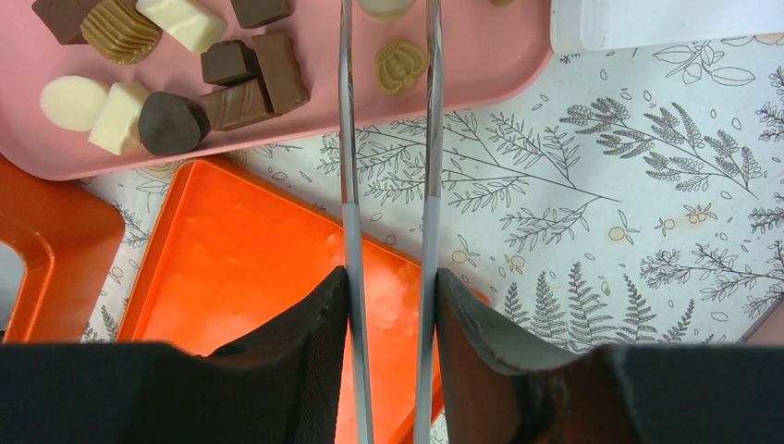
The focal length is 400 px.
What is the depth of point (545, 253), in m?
0.230
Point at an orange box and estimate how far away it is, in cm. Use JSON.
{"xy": [61, 227], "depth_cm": 20.9}
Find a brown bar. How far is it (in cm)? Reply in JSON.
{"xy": [289, 96], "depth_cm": 19.2}
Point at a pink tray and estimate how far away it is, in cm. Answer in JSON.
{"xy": [496, 42], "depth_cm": 19.5}
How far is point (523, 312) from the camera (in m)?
0.243
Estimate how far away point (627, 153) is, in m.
0.209
